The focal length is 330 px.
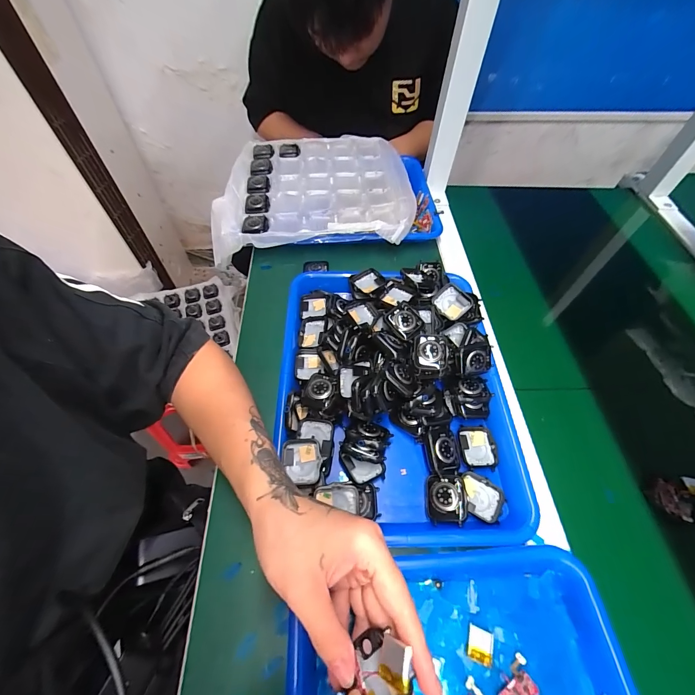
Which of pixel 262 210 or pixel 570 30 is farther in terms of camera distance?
pixel 570 30

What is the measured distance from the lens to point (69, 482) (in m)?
0.259

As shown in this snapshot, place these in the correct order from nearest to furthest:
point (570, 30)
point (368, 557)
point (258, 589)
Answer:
point (368, 557) → point (258, 589) → point (570, 30)

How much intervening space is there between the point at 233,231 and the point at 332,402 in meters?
0.310

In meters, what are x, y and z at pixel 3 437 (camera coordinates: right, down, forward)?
(-0.230, 0.060, 0.221)

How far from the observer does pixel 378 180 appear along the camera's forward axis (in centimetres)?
57.1

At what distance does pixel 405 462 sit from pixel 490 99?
1.200 meters

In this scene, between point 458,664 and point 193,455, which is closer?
point 458,664

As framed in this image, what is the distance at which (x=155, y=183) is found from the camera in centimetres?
118.6

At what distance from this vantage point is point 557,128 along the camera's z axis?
1055 millimetres

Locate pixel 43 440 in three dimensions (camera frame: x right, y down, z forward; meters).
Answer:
(-0.220, 0.068, 0.240)

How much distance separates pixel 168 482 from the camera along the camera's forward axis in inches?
18.43

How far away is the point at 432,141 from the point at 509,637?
2.186ft

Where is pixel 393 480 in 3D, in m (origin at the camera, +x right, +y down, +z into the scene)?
(0.046, 0.135, 0.337)

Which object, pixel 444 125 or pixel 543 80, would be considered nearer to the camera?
pixel 444 125

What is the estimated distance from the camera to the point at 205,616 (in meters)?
0.283

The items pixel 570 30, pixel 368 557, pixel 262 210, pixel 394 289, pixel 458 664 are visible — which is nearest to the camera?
pixel 368 557

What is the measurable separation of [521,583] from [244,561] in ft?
0.810

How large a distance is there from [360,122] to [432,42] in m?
0.244

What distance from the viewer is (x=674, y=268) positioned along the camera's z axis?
61.5 centimetres

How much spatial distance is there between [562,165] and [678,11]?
1.429ft

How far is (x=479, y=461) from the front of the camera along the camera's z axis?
34.6 cm

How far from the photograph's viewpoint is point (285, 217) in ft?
1.694
